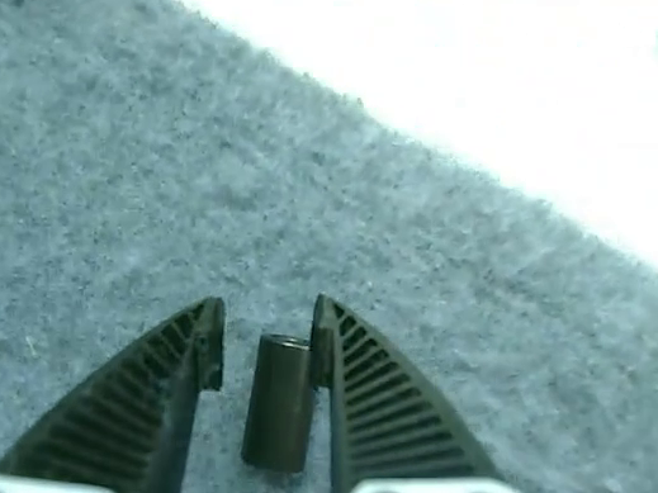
Operator: Measure longest side of the short black sleeve at 277,398.
A. 3.5 cm
B. 7.5 cm
Robot: A
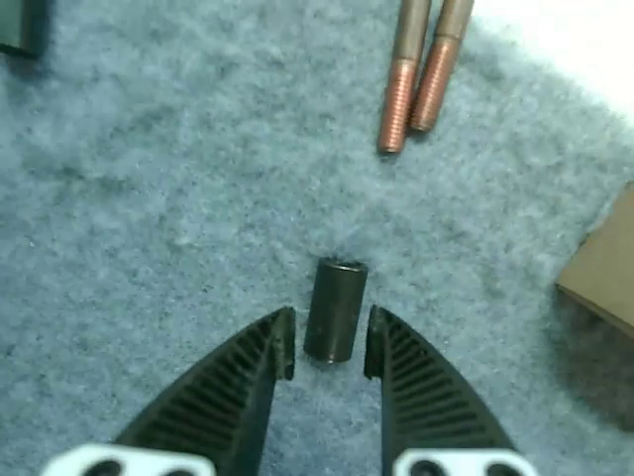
Operator: Measure longest side of the dark sleeve at 336,307.
A. 0.9 cm
B. 6.9 cm
C. 3.5 cm
D. 1.8 cm
Robot: C
